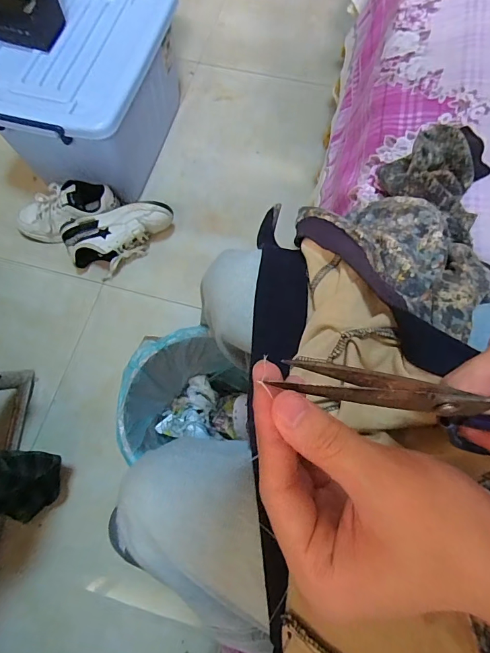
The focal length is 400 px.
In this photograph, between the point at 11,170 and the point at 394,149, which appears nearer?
the point at 394,149

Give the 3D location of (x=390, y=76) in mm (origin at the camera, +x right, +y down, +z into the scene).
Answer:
(238, -408, 649)

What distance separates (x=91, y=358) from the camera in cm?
91.4

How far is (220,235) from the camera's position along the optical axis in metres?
1.017

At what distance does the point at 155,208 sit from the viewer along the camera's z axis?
945mm

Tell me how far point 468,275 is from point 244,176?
0.856 m

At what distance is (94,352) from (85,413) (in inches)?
5.40

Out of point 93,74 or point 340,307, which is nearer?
point 340,307

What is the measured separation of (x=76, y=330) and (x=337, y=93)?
2.755ft

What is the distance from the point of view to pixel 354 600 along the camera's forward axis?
148mm

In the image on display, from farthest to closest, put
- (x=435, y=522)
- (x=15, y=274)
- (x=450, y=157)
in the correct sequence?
(x=15, y=274) > (x=450, y=157) > (x=435, y=522)

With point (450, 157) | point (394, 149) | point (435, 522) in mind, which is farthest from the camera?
point (394, 149)

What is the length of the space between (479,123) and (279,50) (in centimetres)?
94.0

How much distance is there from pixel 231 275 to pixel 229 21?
52.89 inches

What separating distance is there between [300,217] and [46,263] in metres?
0.820

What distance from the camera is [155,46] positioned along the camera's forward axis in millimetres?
871

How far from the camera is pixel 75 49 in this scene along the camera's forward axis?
838 mm

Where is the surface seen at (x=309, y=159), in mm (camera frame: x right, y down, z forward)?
(181, -464, 1108)

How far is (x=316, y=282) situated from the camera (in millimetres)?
367

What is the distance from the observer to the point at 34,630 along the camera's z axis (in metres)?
0.747

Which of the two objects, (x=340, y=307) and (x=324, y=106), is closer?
(x=340, y=307)

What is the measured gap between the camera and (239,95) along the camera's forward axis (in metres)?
1.179

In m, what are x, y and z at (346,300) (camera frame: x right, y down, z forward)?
(0.091, -0.023, 0.354)
